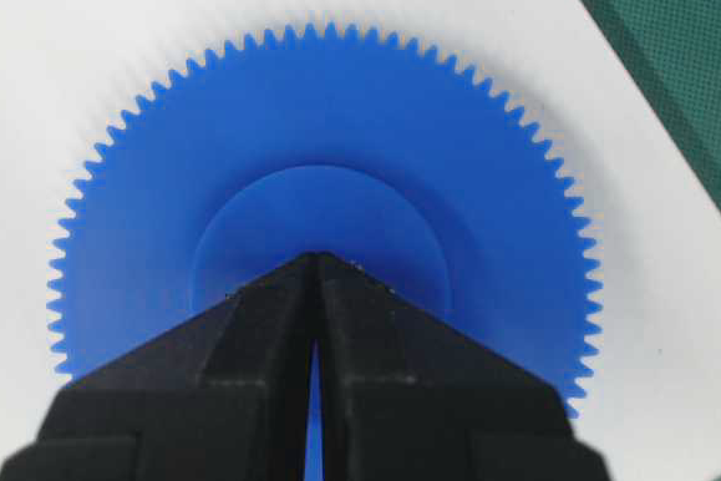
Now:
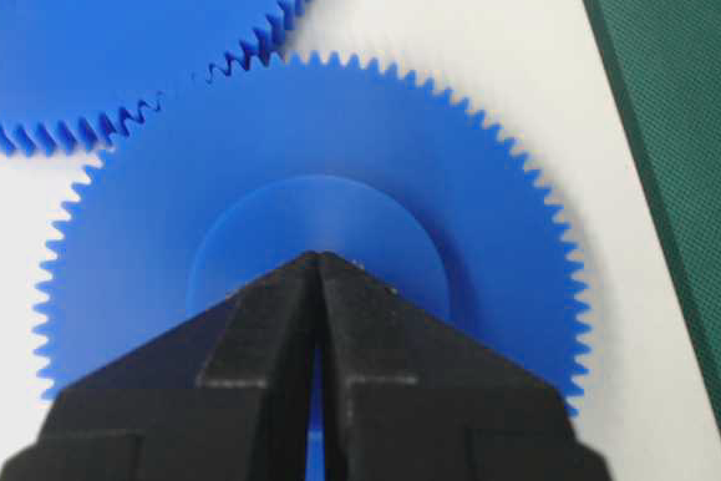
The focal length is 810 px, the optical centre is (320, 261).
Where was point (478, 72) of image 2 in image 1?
out of view
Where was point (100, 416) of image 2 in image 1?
on the gripper
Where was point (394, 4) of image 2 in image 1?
out of view
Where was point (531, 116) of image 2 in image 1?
out of view
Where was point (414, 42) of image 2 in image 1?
out of view
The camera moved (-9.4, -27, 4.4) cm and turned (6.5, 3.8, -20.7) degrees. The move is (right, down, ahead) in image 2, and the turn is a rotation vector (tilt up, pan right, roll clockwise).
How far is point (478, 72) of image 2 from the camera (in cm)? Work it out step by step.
Match in image 1: out of view, so can't triangulate
Depth by eye ≈ 19.9 cm
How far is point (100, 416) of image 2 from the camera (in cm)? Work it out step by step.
Match in image 1: it moves with the camera, so can't triangulate
Depth by eye ≈ 7.5 cm
